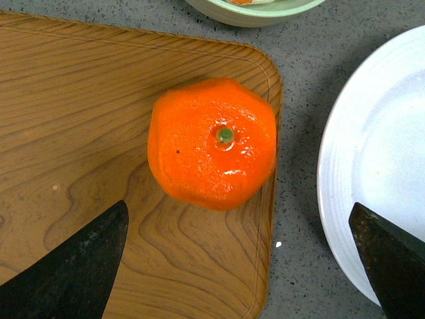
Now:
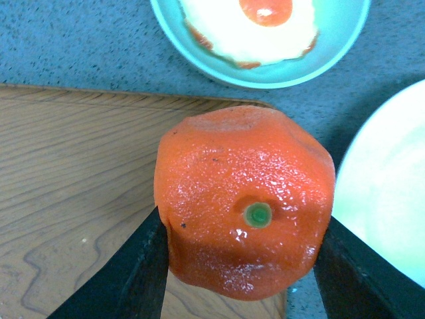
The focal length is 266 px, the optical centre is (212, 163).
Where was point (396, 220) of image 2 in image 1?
[380, 174]
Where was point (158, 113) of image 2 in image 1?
[139, 50]
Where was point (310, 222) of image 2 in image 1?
moved
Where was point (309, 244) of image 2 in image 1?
moved
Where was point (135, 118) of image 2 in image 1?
[113, 54]
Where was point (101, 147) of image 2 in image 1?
[74, 84]
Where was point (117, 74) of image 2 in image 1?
[93, 5]
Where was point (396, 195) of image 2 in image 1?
[381, 150]
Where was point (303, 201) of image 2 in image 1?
moved
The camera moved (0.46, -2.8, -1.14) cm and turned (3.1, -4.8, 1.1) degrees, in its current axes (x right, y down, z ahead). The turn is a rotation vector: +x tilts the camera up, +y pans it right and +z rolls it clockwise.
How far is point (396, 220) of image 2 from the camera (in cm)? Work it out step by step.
In image 1: (380, 174)
Lens distortion: small
Without the rotation = (380, 174) rotated by (-3.1, 4.8, -1.1) degrees = (414, 186)
Parallax in y = 186 - 220 = -34 px
Pixels from centre = 186 - 163 = 23 px
Depth = (focal length × move down - pixels from centre × move ahead) / parallax = (266 × (-2.8) - 23 × (-1.14)) / (-34) = (-744.8 - (-26.22)) / (-34) = -718.58 / (-34) = 21.1 cm
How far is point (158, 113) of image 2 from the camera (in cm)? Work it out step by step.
In image 1: (139, 50)
Lens distortion: small
Without the rotation = (139, 50) rotated by (-3.1, 4.8, -1.1) degrees = (162, 70)
Parallax in y = 70 - 113 = -43 px
Pixels from centre = 70 - 163 = -93 px
Depth = (focal length × move down - pixels from centre × move ahead) / parallax = (266 × (-2.8) - (-93) × (-1.14)) / (-43) = (-744.8 - 106.02) / (-43) = -850.82 / (-43) = 19.8 cm
